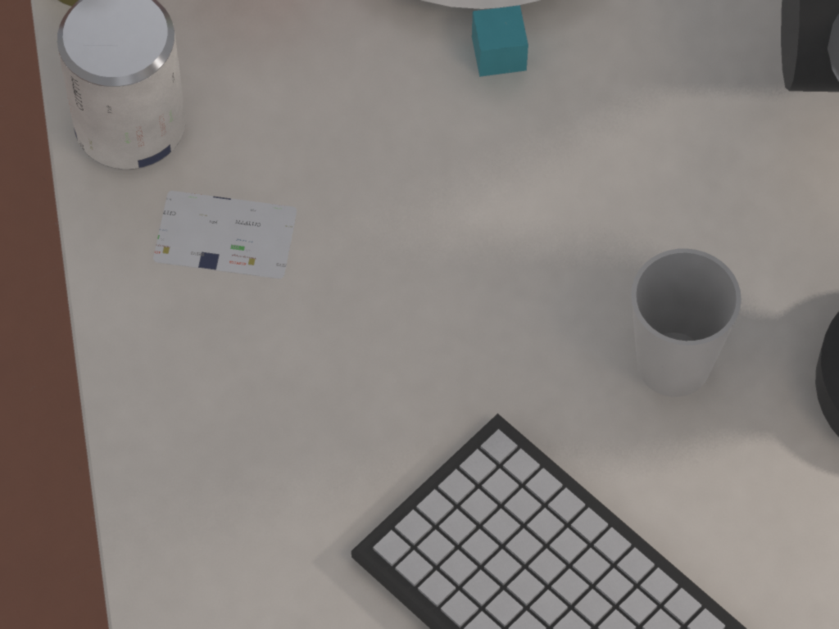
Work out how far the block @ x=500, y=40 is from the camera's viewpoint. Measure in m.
1.86m

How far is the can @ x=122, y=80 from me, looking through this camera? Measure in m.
1.76m

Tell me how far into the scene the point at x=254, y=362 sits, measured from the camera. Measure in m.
1.79m

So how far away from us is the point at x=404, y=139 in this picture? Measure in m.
1.87m

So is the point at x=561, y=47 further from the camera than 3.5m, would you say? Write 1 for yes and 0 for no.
0

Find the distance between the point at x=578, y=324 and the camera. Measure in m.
1.80m

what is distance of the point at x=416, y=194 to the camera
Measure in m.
1.85m

